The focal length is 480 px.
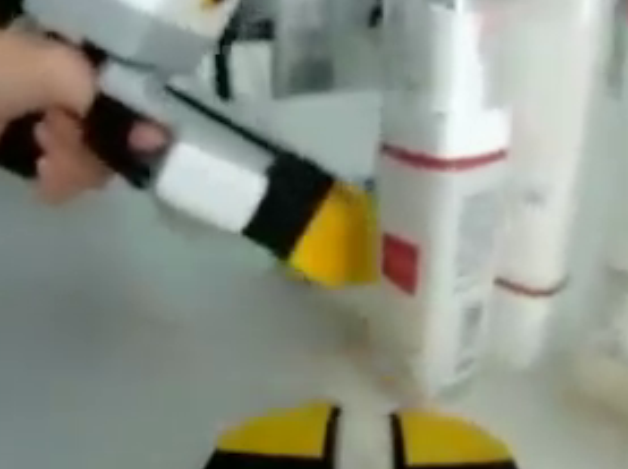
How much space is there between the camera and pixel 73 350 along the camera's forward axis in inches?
6.84

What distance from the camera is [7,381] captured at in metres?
0.152

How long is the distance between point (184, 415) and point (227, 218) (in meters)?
0.066

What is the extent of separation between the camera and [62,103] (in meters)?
0.150

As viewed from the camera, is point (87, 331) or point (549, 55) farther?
point (87, 331)

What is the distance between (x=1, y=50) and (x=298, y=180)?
0.400 feet

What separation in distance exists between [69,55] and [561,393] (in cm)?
20.2

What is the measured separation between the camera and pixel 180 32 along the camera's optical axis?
16.2 centimetres

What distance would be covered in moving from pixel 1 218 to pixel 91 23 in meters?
0.236

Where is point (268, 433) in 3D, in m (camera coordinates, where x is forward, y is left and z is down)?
(0.096, 0.010, 0.042)

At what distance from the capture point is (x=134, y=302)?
206 millimetres

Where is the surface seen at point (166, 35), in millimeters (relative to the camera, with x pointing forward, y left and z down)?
(154, 54, -69)

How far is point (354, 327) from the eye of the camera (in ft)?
0.613

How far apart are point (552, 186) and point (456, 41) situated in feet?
0.180

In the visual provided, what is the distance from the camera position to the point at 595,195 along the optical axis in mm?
123

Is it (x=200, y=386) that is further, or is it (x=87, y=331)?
(x=87, y=331)

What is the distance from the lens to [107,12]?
13.3cm

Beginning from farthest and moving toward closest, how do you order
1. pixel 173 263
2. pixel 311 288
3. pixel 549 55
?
pixel 173 263, pixel 311 288, pixel 549 55

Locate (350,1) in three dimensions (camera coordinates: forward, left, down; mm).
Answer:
(4070, -302, -2152)

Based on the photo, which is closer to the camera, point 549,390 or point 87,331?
point 549,390

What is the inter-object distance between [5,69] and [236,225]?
0.344ft

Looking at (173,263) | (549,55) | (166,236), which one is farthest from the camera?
(166,236)

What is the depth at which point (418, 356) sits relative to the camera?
0.443ft
